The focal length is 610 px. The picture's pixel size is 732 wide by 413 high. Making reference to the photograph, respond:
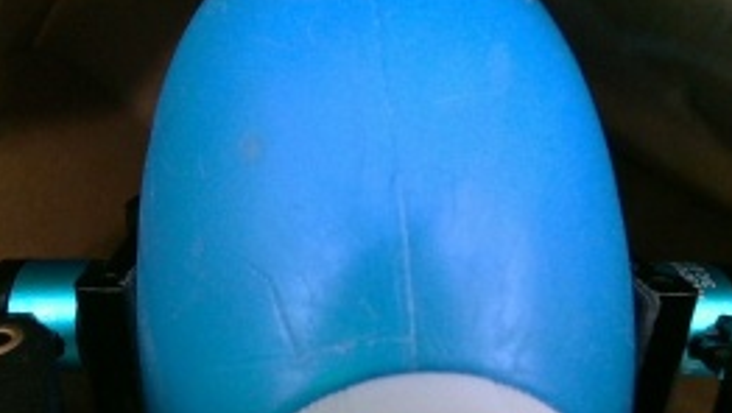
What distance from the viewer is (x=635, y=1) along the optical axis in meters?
0.07

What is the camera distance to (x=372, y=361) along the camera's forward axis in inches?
2.60

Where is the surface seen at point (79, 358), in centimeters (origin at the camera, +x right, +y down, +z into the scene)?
(-4.0, 2.1, 8.0)

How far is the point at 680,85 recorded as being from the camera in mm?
86

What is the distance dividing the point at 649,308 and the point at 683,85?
31 millimetres

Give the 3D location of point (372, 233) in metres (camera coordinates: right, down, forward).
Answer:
(0.001, 0.003, 0.069)

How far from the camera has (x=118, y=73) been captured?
20.4cm

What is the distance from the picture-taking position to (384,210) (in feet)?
0.23

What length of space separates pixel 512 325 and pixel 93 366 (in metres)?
0.06

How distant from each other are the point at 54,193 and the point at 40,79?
0.208 ft

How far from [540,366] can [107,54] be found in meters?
0.18

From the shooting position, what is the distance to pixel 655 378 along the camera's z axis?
0.296 feet

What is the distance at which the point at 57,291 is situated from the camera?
0.08 meters

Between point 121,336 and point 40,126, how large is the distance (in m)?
0.10

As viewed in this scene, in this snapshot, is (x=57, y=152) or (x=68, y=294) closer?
(x=68, y=294)

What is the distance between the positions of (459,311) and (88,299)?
4.9 cm

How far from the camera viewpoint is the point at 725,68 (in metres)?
0.07

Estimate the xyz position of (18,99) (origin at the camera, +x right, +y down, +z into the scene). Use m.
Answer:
(-0.093, -0.029, 0.153)

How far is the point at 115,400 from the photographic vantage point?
83mm
